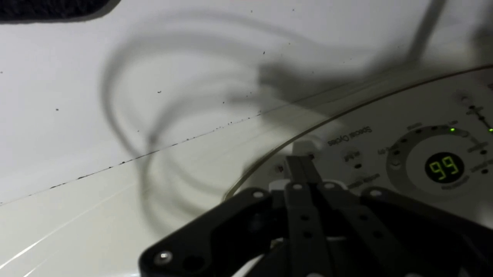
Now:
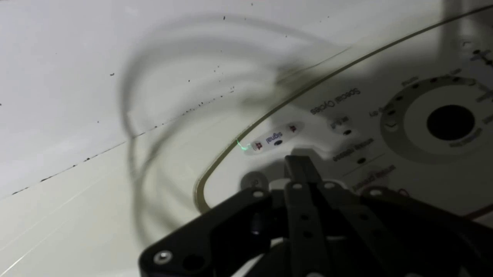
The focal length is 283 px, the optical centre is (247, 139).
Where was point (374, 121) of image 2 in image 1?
[381, 159]
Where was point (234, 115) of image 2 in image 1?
[259, 138]
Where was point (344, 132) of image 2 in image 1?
[355, 165]
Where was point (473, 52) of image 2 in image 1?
[469, 107]
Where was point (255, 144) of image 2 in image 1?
[278, 167]
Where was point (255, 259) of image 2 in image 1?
on the gripper
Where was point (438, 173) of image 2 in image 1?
hidden
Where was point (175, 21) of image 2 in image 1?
[223, 53]
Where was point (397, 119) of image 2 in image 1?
[401, 159]
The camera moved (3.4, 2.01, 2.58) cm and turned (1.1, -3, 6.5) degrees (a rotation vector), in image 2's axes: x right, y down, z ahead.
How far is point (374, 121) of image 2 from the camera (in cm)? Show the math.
Match in image 1: (381, 159)
Lens distortion: small
Without the rotation = (381, 159) rotated by (-1.1, 3, -6.5) degrees = (402, 148)
Shift in x = 402 - 374 = 28 px
Pixels from centre = 402 - 247 = 155 px
Depth = (focal length * move right - pixels from centre * move ahead) / shift = (283 * 3.4 - 155 * 2.58) / 28 = (962.2 - 399.9) / 28 = 562.3 / 28 = 20.1 cm
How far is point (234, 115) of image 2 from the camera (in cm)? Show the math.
Match in image 1: (259, 138)
Lens distortion: small
Without the rotation = (259, 138) rotated by (-1.1, 3, -6.5) degrees = (274, 141)
Shift in x = 274 - 234 = 40 px
Pixels from centre = 274 - 247 = 27 px
Depth = (focal length * move right - pixels from centre * move ahead) / shift = (283 * 3.4 - 27 * 2.58) / 40 = (962.2 - 69.66) / 40 = 892.54 / 40 = 22.3 cm
